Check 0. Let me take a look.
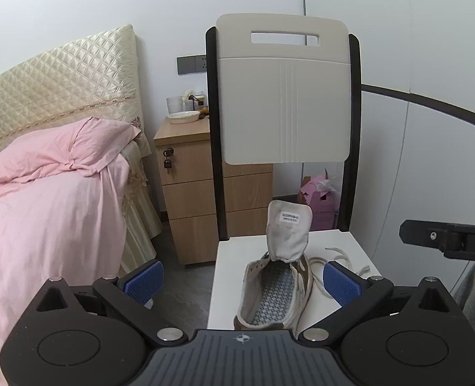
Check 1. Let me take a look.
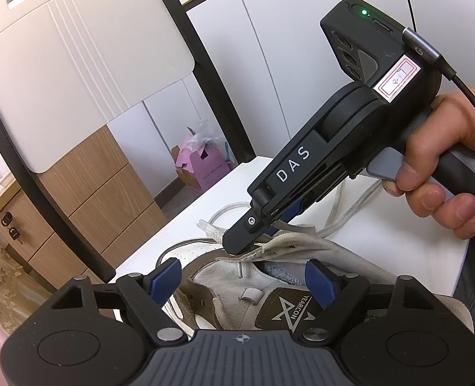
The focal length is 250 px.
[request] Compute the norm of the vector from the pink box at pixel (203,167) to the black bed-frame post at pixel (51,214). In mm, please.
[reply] ~608 mm
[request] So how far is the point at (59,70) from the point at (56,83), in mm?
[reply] ~20 mm
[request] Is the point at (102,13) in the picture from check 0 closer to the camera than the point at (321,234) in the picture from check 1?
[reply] no
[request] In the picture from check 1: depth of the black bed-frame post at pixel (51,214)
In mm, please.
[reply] ~267 mm
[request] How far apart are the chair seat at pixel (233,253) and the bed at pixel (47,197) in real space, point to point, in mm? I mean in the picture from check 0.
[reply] ~472 mm
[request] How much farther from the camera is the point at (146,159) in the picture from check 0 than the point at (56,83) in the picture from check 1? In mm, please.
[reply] 916 mm
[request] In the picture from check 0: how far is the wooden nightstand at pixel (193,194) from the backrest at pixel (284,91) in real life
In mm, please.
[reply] ~519 mm
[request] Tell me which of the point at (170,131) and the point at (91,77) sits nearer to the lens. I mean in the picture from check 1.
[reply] the point at (91,77)
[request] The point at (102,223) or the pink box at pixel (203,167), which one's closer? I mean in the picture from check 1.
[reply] the point at (102,223)
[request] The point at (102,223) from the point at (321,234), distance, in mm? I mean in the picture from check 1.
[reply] ~577 mm
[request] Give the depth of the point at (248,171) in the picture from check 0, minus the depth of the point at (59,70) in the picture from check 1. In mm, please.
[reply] 644 mm
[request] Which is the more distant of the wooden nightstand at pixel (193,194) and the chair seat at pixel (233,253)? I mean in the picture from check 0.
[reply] the wooden nightstand
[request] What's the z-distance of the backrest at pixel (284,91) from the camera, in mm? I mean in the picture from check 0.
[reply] ~494 mm
